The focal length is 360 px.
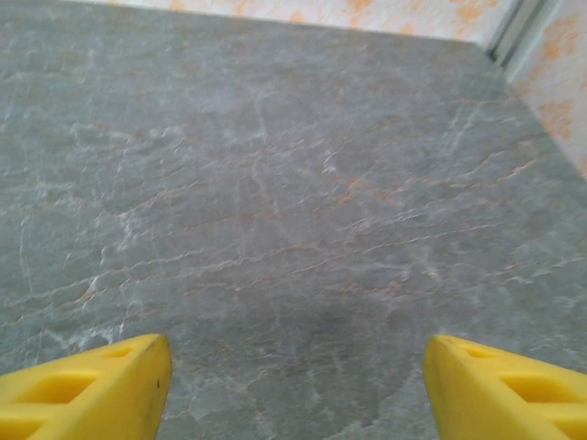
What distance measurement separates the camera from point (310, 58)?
369 millimetres

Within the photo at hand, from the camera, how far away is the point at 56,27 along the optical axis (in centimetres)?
34.4

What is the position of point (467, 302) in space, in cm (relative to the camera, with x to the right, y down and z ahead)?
(10.1, 5.0, 21.1)

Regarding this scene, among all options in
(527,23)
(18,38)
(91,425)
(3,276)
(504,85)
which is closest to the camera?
(91,425)

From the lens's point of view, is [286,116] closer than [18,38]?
Yes

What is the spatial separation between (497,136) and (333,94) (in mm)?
154

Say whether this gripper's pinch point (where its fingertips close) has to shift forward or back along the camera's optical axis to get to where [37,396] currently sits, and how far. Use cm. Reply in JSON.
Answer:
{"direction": "back", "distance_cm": 2.6}

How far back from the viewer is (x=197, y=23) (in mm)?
387

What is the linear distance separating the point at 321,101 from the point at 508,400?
11.61 inches

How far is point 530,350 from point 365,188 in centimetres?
13.9

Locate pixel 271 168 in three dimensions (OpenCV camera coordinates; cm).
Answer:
(-1.9, -3.5, 26.0)

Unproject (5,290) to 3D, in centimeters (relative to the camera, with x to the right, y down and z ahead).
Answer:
(-14.9, 3.7, 18.1)

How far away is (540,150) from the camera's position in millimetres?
318

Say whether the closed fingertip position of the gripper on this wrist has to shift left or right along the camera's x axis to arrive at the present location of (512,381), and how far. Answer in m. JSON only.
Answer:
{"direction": "right", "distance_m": 0.042}

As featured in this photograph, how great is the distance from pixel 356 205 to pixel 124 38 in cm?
28.7

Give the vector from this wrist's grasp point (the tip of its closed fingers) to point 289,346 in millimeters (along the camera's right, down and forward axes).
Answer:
(-4, 31, 88)

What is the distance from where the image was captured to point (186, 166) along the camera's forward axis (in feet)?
0.82

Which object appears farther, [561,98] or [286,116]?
[561,98]

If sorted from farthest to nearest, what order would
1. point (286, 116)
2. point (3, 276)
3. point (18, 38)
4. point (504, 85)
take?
point (504, 85)
point (18, 38)
point (286, 116)
point (3, 276)

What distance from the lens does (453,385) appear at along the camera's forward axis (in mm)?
78

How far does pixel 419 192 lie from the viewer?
0.868 ft

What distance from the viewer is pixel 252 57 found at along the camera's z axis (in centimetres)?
35.5

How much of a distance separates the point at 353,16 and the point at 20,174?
0.39 m

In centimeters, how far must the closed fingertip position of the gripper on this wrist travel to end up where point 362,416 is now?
9.7

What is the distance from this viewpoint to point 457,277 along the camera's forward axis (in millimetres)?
221

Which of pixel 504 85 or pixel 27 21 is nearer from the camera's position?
pixel 27 21

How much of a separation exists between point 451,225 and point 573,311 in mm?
86
